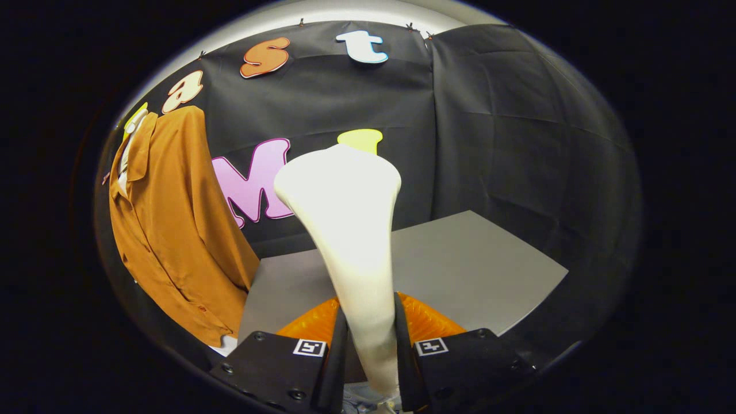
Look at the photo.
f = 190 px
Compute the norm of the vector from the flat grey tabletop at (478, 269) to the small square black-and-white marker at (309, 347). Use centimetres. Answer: 27.5
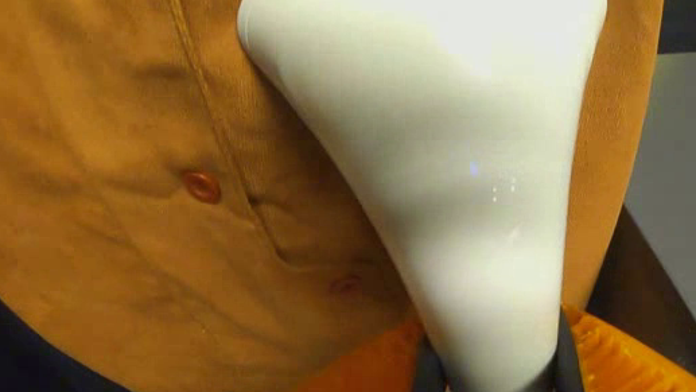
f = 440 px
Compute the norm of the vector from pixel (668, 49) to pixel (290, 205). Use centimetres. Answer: 85.0
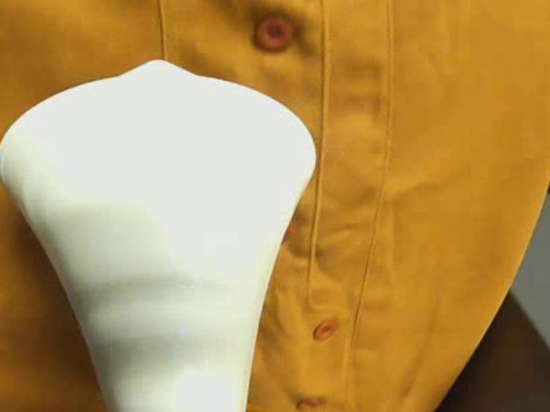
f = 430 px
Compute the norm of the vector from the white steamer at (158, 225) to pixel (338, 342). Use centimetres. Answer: 17.6
